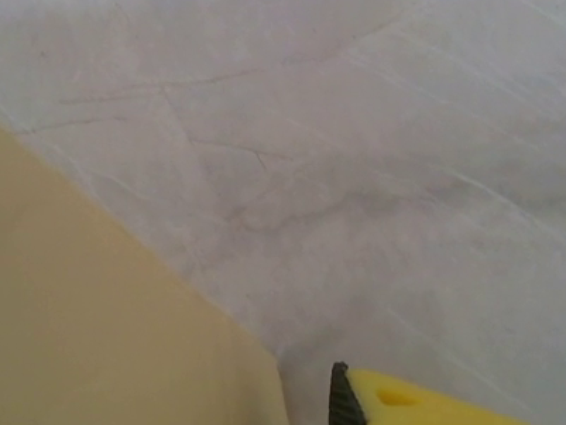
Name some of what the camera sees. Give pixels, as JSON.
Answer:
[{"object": "box panel", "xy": [47, 359]}]

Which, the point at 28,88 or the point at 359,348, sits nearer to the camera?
the point at 359,348

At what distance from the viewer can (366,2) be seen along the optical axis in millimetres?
139

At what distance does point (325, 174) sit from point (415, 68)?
34 mm

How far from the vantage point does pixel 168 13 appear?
14.7cm

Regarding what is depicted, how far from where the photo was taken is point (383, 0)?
0.14m

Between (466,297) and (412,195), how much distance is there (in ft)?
0.08

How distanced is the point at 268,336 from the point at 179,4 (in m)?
0.09

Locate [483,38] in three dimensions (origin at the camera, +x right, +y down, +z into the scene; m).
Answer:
(0.047, -0.041, 0.132)

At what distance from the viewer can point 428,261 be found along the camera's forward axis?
123mm

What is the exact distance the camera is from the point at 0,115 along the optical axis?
148 mm

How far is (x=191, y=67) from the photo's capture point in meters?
0.14

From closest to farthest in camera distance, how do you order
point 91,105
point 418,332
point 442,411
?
point 442,411
point 418,332
point 91,105

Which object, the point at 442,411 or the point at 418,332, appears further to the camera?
the point at 418,332

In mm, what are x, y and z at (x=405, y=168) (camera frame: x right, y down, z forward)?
(28, -10, 128)

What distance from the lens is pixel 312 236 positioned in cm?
12.8

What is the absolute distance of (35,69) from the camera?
150 millimetres
